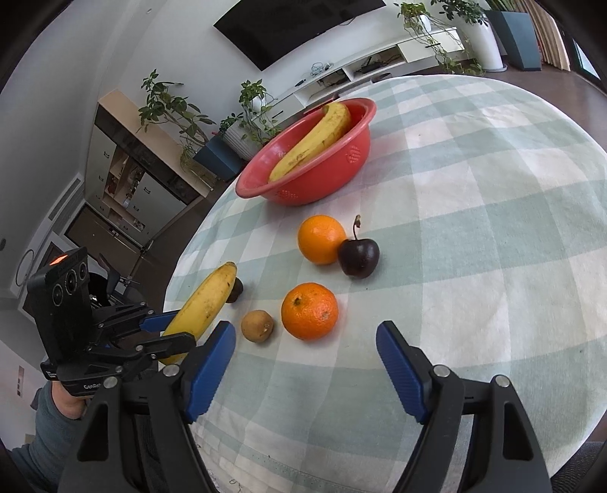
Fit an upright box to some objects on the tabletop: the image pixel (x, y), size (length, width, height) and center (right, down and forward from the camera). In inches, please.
1. orange fruit: [309, 311]; [1.4, 1.1, 1.1]; [0.3, 1.8, 5.8] in
2. dark cherry: [358, 258]; [2.5, 1.1, 0.8]; [1.7, -0.3, 6.6] in

